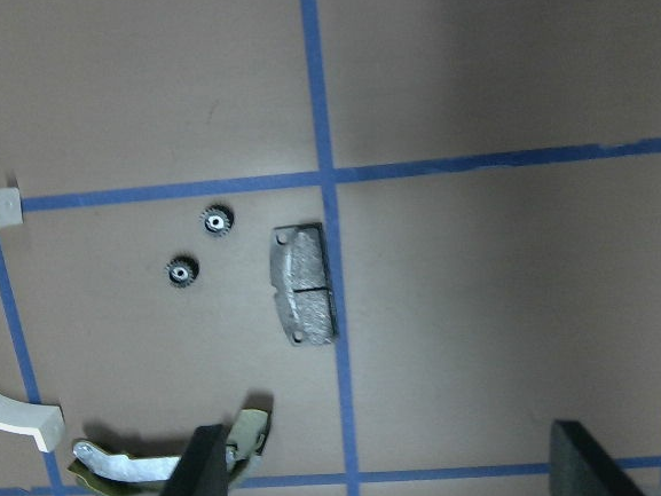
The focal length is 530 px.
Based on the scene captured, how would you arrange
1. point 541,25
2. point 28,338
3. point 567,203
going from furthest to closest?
point 28,338 → point 567,203 → point 541,25

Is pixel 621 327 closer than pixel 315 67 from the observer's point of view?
No

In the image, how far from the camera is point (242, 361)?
1.305 feet

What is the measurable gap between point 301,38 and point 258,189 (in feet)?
0.332

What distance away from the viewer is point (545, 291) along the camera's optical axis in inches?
14.45

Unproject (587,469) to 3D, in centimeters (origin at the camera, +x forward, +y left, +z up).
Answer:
(12.1, -5.9, -5.1)

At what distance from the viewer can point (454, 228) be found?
0.359 m

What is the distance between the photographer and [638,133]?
1.095ft

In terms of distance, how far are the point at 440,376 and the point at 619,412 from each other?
0.135m

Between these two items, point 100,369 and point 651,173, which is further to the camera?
point 100,369

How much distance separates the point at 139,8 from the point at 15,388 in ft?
0.981

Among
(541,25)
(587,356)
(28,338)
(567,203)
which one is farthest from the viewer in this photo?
(28,338)

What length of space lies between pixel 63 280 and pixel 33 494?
19.5 centimetres

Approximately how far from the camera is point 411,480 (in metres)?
0.416

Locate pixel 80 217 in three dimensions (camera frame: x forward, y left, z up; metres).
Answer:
(0.376, 0.174, 0.022)

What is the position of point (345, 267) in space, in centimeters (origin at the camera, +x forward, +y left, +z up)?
(37.2, -1.0, -1.4)

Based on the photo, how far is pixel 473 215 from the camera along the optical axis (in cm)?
35.6

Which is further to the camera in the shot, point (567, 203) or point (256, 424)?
point (256, 424)

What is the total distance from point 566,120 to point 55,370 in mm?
407

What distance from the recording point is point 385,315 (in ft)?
1.248

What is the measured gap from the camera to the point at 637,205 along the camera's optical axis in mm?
346

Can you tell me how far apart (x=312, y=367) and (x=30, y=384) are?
0.719 ft

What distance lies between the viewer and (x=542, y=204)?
35.1 centimetres
